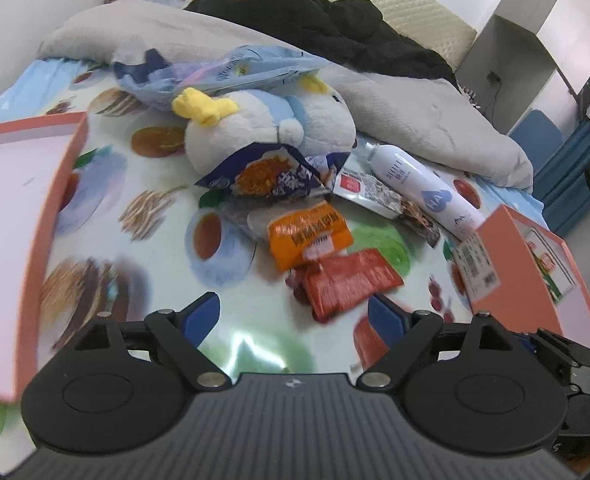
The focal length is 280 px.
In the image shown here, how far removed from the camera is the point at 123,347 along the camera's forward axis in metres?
0.067

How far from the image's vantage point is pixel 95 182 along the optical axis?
23.2 cm

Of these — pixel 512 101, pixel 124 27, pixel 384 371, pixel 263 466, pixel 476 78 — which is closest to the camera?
pixel 263 466

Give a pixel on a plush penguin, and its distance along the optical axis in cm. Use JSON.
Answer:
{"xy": [273, 125], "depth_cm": 24.6}

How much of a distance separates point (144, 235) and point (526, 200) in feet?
3.673

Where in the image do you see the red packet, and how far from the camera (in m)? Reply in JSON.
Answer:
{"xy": [351, 283], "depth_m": 0.264}

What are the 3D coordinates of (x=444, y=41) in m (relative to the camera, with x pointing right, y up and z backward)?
(1.024, 1.341, -1.325)

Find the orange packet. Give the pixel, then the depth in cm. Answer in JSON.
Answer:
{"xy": [308, 235], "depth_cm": 24.7}

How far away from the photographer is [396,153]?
381mm

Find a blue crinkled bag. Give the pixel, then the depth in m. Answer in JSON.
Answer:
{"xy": [267, 177], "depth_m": 0.255}

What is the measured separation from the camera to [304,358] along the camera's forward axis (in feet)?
0.710

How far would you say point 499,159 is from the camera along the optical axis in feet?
1.808

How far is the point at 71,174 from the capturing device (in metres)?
0.224

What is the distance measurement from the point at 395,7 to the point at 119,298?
194.4 cm

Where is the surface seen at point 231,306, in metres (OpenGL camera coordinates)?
(-0.052, -0.055, -0.221)

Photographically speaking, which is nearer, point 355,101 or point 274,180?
point 274,180

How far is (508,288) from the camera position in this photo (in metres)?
0.271

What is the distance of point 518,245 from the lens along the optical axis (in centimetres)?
26.6

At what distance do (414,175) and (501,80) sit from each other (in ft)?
6.938

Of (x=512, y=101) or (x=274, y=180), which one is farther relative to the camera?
(x=512, y=101)

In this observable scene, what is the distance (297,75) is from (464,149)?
0.441 meters
